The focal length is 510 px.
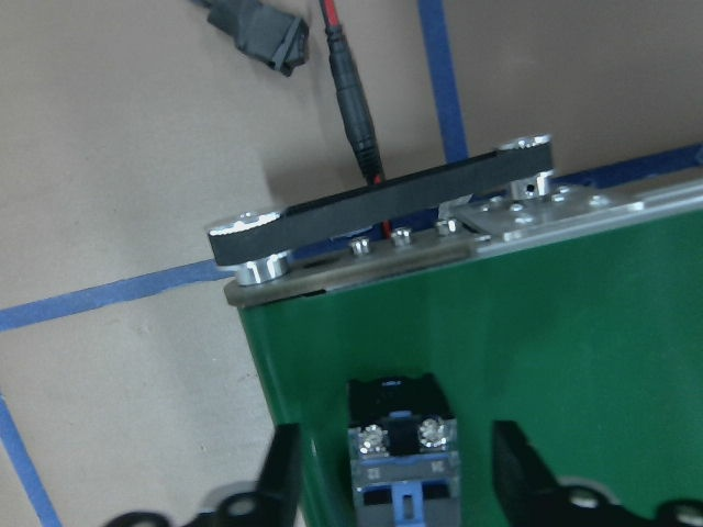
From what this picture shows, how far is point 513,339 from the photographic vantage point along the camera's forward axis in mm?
168

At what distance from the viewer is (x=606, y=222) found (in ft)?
0.515

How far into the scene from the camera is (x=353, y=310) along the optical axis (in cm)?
16.1

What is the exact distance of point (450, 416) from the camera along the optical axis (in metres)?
0.153

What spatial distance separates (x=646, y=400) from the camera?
17.6 cm

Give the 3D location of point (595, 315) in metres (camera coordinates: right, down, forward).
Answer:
(0.079, 0.016, 0.167)

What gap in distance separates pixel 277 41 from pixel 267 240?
8.5 cm

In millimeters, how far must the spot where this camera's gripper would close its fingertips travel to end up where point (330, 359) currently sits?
34

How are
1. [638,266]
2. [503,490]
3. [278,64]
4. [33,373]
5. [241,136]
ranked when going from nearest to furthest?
[503,490]
[638,266]
[278,64]
[241,136]
[33,373]

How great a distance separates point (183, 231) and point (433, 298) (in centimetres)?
12.1

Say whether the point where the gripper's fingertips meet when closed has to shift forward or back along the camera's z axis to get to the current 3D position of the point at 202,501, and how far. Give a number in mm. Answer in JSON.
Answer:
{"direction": "back", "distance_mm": 48}

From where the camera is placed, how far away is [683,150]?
0.732 feet

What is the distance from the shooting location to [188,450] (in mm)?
254

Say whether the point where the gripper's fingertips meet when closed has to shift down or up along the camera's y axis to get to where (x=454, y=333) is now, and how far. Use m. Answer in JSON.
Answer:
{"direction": "up", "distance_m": 0.035}

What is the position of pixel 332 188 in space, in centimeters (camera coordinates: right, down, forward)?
(-1.0, -3.4, 22.1)

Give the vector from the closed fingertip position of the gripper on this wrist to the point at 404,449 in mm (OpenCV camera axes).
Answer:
(3, -1, -5)

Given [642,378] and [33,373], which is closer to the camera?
[642,378]

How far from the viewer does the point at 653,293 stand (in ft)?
0.544

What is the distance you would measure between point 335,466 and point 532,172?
12.3 cm

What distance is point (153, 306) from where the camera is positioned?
0.768 ft

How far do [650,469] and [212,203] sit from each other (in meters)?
0.200

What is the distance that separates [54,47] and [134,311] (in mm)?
115

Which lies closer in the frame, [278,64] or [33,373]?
[278,64]

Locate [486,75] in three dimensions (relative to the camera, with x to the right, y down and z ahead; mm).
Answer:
(55, -79, 212)

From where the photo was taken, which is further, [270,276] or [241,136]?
[241,136]

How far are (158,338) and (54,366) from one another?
52mm

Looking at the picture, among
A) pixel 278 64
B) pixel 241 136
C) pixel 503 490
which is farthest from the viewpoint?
pixel 241 136
